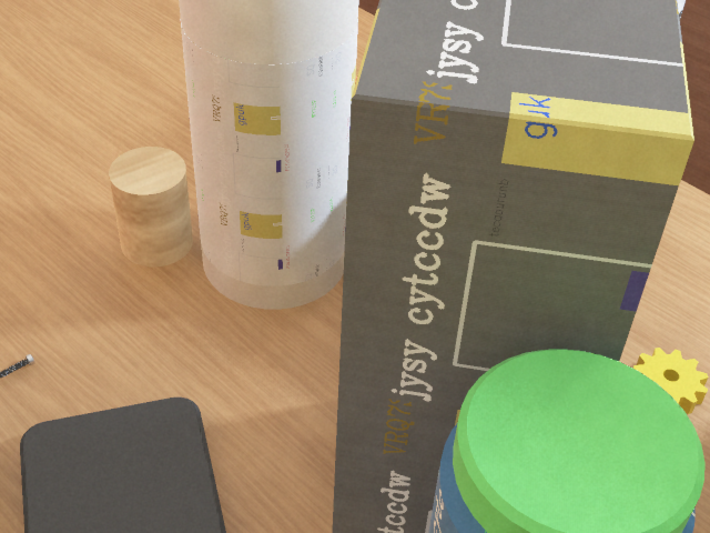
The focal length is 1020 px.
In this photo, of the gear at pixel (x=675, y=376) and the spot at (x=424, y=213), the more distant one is the gear at pixel (x=675, y=376).
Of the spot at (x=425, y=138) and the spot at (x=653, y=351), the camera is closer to the spot at (x=425, y=138).
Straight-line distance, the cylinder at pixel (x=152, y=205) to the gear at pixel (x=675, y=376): twenty-four centimetres.
